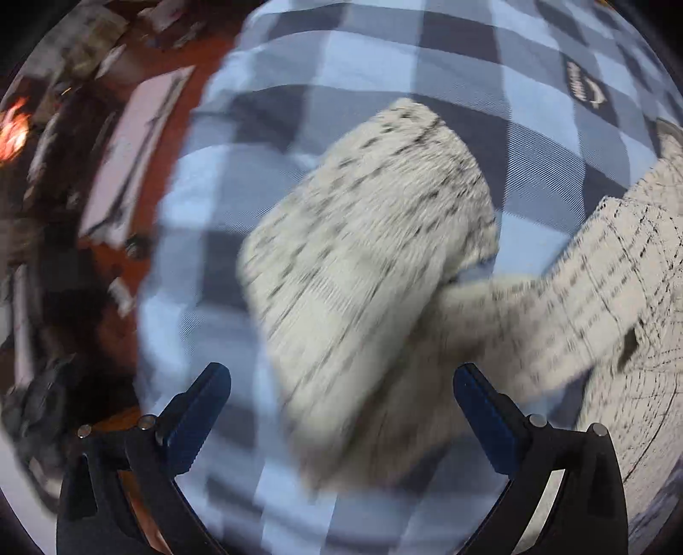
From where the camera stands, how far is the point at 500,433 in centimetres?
6.8

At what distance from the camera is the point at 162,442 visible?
5.6 centimetres

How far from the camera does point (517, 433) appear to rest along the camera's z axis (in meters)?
0.060
